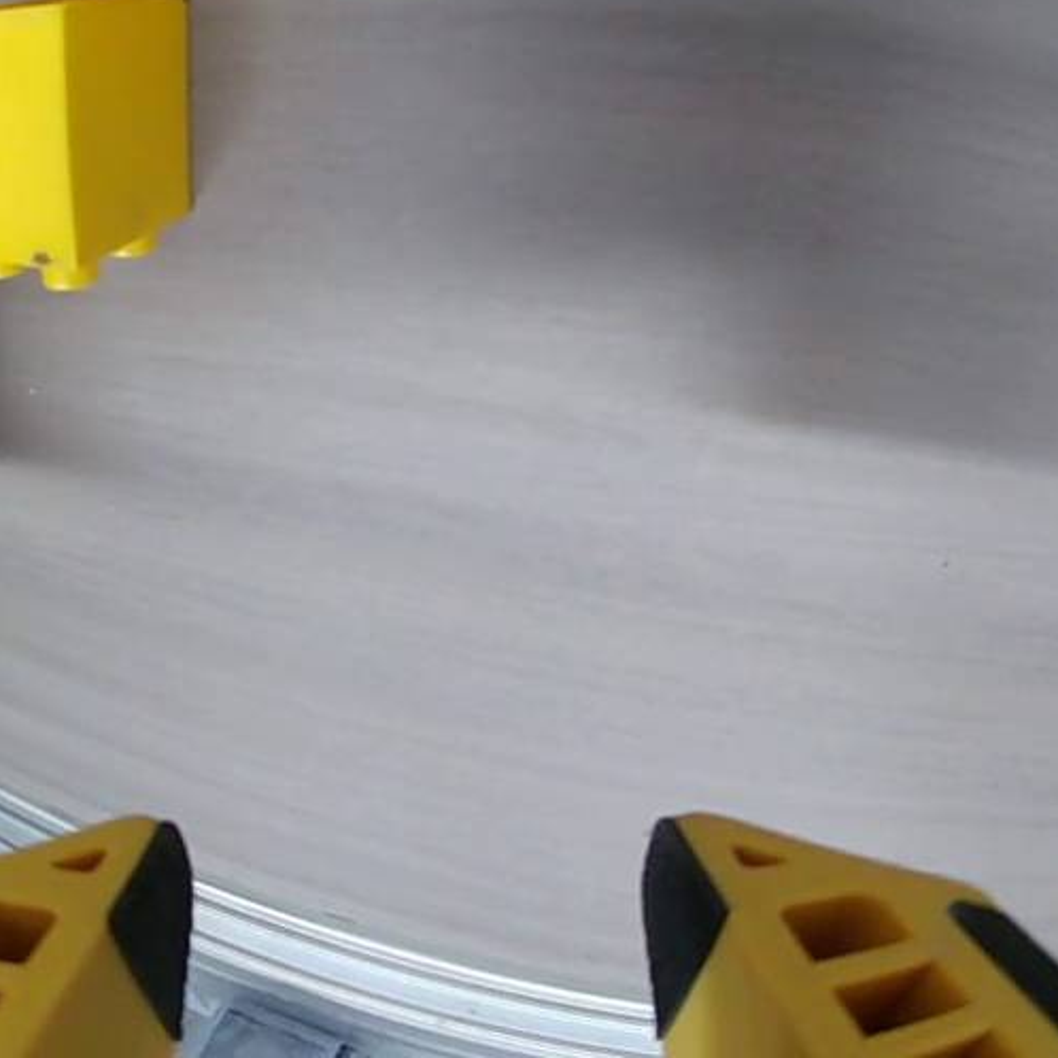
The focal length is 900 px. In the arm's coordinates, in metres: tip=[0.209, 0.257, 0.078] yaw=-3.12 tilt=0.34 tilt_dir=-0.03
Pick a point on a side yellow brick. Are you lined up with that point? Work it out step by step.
Side yellow brick: at (56, 105)
Going straight down, the gripper lands at: (583, 542)
Offset right in the picture ≈ -0.066 m
Offset up in the picture ≈ 0.075 m
Picture right, in the arm's axes = (cos(yaw), sin(yaw)) = (cos(-3.12), sin(-3.12)) = (-1.000, -0.022)
Picture up, in the arm's axes = (-sin(yaw), cos(yaw)) = (0.022, -1.000)
Move = offset right × picture right + offset up × picture up = -0.066 × (-1.000, -0.022) + 0.075 × (0.022, -1.000) = (0.068, -0.074) m
New position = tip + move = (0.209, 0.257) + (0.068, -0.074) = (0.277, 0.183) m
Distance to move = √(0.068² + (-0.074)²) = 0.100 m
Lined up (within 0.02 m)? 0.100 ≥ 0.02, so no
